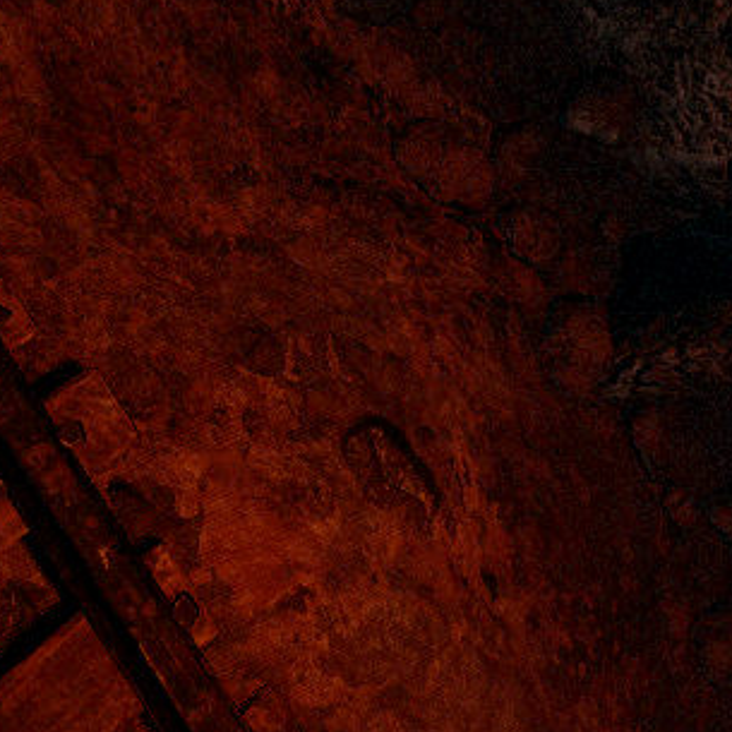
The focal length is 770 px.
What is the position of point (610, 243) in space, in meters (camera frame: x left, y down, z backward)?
(-0.89, -0.48, -3.04)

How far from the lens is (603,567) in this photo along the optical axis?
2583 millimetres

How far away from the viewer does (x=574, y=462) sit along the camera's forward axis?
8.78 feet

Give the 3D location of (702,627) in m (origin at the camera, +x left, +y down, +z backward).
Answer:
(-1.07, 0.84, -2.91)

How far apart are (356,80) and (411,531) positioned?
1.42m

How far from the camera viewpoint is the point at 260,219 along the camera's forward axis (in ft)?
7.13

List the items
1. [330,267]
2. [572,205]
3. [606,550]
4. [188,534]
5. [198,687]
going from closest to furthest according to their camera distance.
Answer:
1. [198,687]
2. [188,534]
3. [330,267]
4. [606,550]
5. [572,205]

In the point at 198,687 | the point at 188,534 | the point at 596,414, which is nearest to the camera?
the point at 198,687

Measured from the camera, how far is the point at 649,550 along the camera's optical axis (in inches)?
110

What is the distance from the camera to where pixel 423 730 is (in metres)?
2.03

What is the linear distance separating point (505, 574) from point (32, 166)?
1682mm

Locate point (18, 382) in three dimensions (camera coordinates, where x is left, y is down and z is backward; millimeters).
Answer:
(694, 33, -1447)

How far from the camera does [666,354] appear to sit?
2.61 metres

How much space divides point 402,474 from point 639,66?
1.93 m

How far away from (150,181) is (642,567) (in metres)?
1.99

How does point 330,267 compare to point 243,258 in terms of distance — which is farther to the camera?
point 330,267

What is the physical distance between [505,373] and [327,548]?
0.89m

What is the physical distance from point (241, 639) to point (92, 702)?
369 mm

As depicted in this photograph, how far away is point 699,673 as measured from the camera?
9.54 feet

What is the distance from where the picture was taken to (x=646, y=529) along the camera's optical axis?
2.84 meters

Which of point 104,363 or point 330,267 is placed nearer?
point 104,363

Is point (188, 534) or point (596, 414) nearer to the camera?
point (188, 534)

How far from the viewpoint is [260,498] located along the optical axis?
1.90 metres
